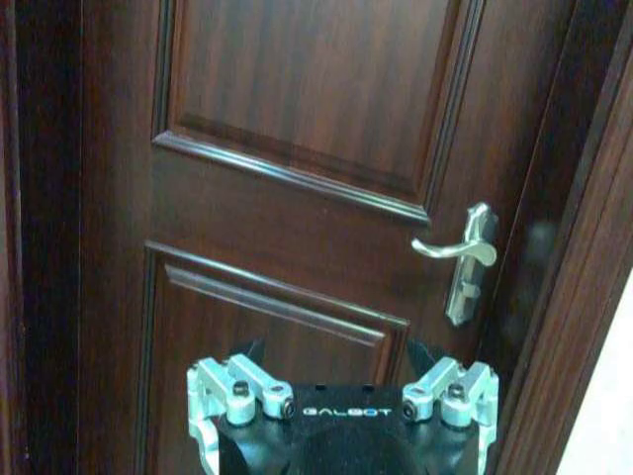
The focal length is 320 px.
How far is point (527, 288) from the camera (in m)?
0.42
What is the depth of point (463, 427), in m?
0.12
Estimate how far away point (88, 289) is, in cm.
54.1
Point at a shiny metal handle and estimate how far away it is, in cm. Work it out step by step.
Pixel: (478, 249)
Edge pixels: (411, 242), (495, 255)
Size in pixels = √((495 − 411)² + (255 − 242)²) = 85 px
Real size ≈ 11.3 cm
Depth = focal length × real size ÷ size in pixels = 320 × 11.3 ÷ 85 = 42.5 cm
